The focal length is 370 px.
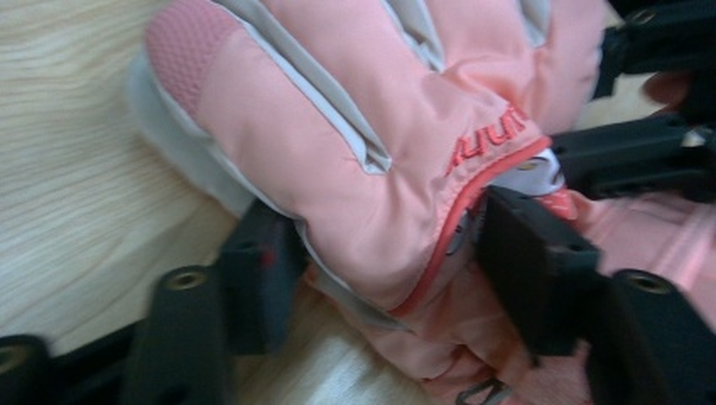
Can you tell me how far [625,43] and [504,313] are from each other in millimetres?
101

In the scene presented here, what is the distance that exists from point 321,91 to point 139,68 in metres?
0.062

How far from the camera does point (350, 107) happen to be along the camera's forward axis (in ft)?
0.271

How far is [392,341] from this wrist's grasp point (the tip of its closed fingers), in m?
0.034

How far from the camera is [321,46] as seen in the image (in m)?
0.081

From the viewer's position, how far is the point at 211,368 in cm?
4.7

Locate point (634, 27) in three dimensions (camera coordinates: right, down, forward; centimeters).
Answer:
(9.0, -5.7, 11.9)

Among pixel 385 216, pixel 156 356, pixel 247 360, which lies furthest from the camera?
pixel 247 360

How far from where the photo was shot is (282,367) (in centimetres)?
10.4

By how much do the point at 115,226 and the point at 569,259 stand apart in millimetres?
108

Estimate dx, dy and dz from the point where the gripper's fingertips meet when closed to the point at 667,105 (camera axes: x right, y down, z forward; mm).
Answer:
(109, -45, 26)

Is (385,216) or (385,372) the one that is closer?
(385,216)

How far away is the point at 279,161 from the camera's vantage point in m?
0.080

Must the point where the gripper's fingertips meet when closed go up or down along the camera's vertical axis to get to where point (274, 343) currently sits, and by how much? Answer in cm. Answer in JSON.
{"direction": "down", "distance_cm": 2.1}

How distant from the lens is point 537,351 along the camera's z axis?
72 millimetres

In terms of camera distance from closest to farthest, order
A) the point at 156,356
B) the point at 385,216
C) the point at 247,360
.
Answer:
the point at 156,356 < the point at 385,216 < the point at 247,360

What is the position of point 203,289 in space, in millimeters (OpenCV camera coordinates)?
(-26, 15, 62)

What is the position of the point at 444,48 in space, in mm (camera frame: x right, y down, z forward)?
(23, -41, 97)

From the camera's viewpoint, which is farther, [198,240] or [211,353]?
[198,240]

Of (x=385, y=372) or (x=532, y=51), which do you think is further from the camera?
(x=385, y=372)

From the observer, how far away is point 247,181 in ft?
0.277

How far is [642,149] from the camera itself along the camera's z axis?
84mm

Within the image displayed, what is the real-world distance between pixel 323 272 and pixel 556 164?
0.064 m

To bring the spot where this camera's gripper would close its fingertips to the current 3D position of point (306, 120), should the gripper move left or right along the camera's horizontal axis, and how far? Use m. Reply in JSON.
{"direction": "left", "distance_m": 0.021}

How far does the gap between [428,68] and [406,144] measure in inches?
0.82

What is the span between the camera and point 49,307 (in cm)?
8.7

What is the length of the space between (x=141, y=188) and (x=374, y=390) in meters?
0.092
